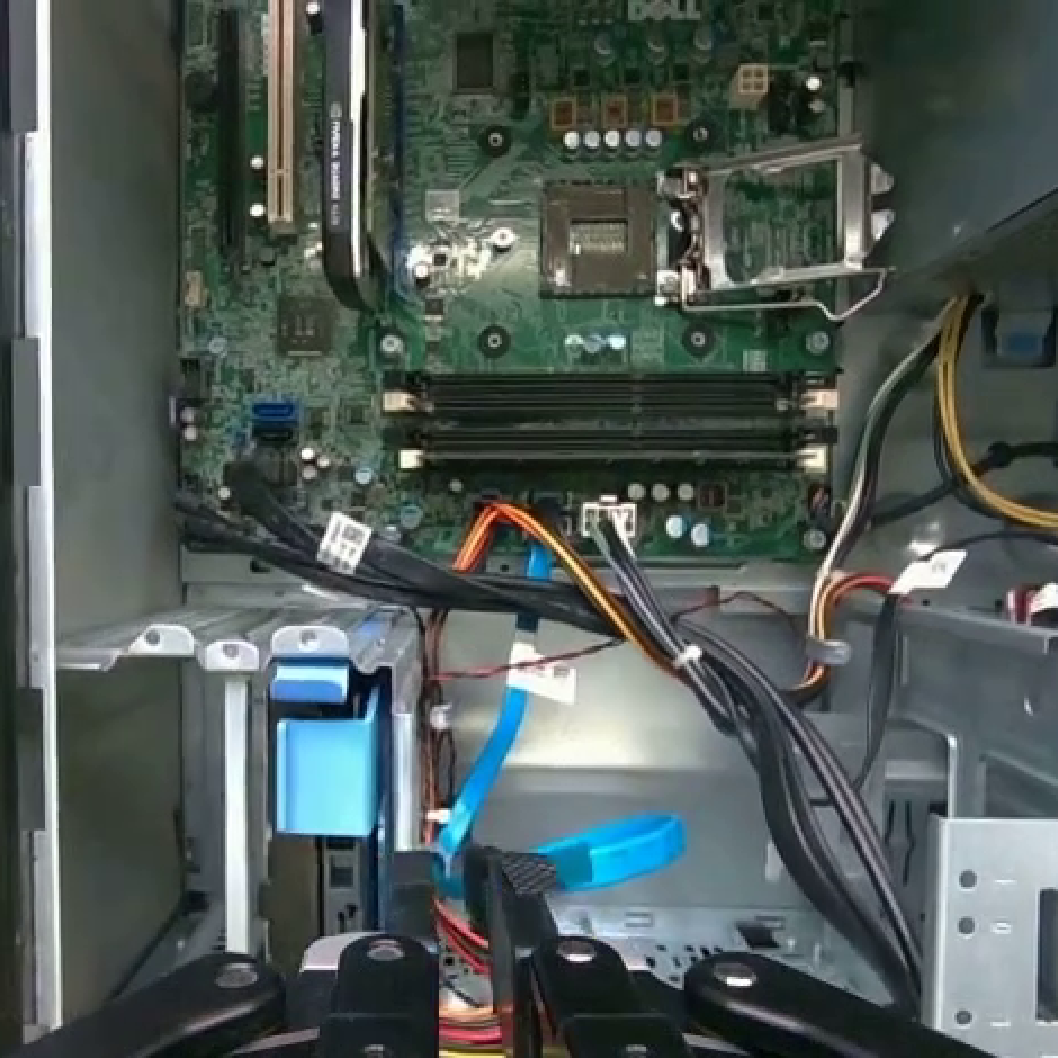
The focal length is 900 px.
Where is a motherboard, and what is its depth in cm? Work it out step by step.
Position in the image: (444, 230)
Edges: (184, 276), (776, 280)
Apparent size = sqrt((776 - 184)^2 + (280 - 276)^2) = 592 px
Real size: about 21.4 cm
Distance = focal length * real size / apparent size = 900 * 21.4 / 592 = 32.5 cm
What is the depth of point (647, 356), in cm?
32.9
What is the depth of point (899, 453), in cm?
33.0
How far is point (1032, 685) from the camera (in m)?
0.21
